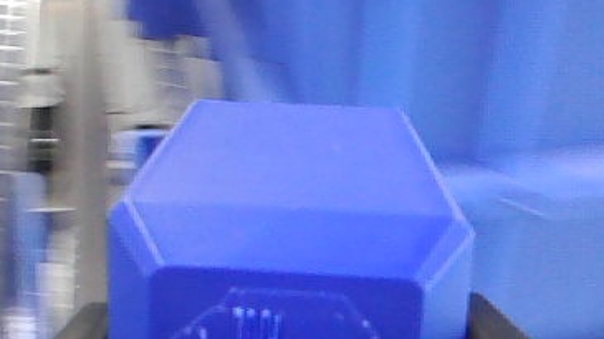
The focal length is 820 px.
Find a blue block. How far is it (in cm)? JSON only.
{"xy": [287, 265], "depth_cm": 9.2}
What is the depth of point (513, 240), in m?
0.435
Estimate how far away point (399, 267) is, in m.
0.093
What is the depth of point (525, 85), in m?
0.381
